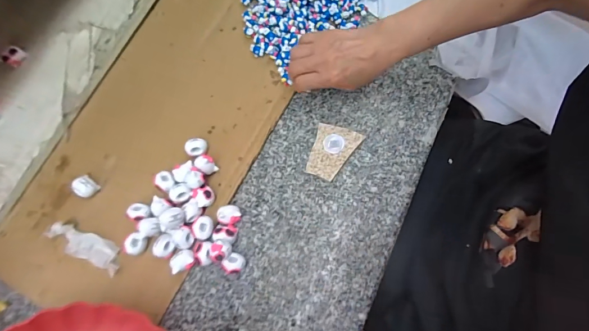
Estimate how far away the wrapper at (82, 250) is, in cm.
38.0
